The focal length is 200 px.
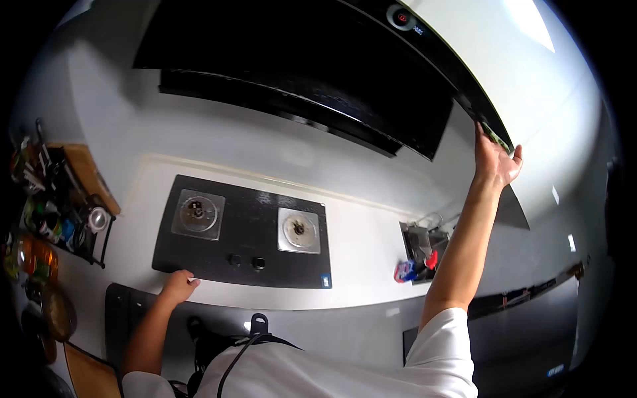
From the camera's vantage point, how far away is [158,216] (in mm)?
669

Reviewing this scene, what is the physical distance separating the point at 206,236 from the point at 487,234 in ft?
2.822

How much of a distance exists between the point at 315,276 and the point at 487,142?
2.616 feet

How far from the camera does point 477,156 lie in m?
0.275

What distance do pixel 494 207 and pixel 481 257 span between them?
9.4 cm

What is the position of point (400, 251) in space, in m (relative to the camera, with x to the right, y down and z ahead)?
(0.562, 0.271, 1.165)

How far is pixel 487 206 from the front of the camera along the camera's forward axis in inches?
10.13

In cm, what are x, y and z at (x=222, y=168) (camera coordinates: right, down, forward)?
(-39.6, -18.0, 85.3)

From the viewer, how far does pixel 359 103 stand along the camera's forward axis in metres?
0.435

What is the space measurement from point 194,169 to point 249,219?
34.3cm

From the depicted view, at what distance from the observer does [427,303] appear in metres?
0.310

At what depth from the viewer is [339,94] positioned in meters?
0.413

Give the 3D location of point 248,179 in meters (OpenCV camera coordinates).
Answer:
(-0.281, -0.135, 0.899)

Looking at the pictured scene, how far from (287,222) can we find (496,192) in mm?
807

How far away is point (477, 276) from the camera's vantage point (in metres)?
0.265

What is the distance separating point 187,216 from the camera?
72.1cm

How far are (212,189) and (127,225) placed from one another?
44.4cm

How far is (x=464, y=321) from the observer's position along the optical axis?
235 mm
